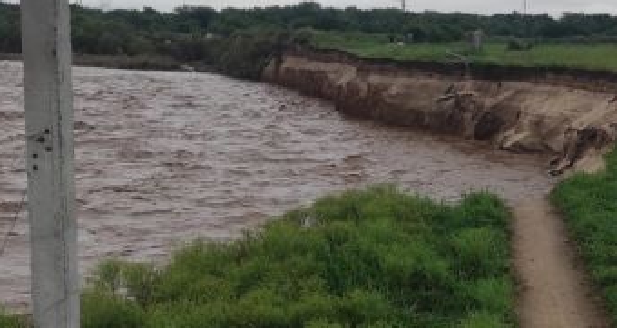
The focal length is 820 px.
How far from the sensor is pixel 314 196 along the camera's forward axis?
66.2 ft

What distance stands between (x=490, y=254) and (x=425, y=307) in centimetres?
239

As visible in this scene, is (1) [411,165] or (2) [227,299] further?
(1) [411,165]

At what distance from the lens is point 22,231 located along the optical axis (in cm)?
1627

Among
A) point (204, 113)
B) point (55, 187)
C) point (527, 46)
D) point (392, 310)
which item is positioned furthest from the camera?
point (527, 46)

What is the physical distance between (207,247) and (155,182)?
11.2m

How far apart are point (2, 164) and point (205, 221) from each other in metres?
10.4

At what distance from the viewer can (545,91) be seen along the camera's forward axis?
32188mm

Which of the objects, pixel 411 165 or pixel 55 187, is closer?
pixel 55 187

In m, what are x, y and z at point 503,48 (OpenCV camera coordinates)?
(13.09, -7.75, 53.55)

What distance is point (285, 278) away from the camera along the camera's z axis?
9.30 meters

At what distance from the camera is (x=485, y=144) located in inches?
1289

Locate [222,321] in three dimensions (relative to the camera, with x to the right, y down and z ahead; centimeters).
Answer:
(-76, 144, 786)

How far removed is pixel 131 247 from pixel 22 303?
3.20 meters

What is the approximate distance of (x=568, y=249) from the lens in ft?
38.6

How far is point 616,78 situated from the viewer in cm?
2924

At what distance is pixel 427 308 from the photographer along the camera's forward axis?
28.8ft

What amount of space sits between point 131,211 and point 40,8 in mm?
12629

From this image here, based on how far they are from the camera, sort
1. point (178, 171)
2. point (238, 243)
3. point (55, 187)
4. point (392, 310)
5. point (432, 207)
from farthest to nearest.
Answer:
point (178, 171) → point (432, 207) → point (238, 243) → point (392, 310) → point (55, 187)

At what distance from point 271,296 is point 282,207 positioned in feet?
33.4

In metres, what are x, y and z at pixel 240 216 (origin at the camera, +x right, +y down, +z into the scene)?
(-1.36, 1.07, 17.60)

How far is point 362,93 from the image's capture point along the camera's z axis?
46659 millimetres

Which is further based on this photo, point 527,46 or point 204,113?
point 527,46
